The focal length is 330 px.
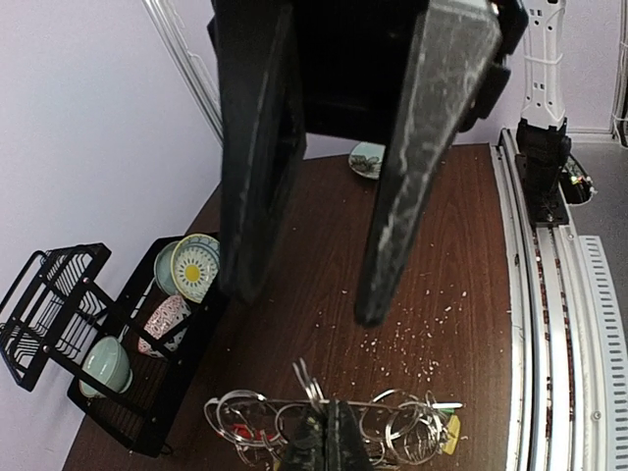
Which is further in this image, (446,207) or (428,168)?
(446,207)

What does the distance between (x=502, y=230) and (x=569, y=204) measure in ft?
0.469

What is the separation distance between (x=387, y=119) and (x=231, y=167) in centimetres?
6.6

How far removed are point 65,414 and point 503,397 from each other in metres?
0.735

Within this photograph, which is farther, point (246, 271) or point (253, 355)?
point (253, 355)

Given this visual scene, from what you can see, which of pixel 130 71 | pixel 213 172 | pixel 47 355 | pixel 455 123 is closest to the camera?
pixel 455 123

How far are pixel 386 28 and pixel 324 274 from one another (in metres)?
0.476

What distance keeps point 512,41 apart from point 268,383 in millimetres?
458

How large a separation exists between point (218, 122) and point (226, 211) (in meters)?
0.901

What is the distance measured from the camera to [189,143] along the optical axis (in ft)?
2.591

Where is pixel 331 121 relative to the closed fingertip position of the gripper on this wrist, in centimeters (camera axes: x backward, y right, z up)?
(-2.2, 0.2, 9.8)

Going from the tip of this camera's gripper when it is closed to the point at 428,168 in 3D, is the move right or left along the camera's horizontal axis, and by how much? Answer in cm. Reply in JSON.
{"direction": "right", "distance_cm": 2.0}

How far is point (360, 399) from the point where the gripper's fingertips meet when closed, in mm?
321

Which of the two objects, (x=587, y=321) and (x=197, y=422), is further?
(x=197, y=422)

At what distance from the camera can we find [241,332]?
1.670ft

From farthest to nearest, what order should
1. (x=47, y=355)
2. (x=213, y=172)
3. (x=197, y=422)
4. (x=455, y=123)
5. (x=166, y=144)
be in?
(x=213, y=172) → (x=166, y=144) → (x=197, y=422) → (x=47, y=355) → (x=455, y=123)

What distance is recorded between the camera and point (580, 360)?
0.990ft

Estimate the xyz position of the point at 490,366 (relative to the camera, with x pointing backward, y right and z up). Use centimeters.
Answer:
(-34.8, 20.2, -14.7)

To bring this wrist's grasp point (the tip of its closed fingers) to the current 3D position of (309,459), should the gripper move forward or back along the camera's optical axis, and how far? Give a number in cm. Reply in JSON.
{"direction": "back", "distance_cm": 3.2}

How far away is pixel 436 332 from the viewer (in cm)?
40.6

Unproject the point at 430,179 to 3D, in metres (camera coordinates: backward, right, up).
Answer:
(-0.062, 0.021, 0.013)

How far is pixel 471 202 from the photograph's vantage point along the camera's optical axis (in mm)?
539

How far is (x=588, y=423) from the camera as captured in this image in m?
0.250

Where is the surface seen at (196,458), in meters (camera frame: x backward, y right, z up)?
(-0.374, -0.178, -0.300)

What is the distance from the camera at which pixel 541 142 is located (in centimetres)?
40.2

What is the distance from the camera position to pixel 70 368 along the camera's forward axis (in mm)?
283

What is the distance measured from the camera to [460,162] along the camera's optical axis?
0.622 m
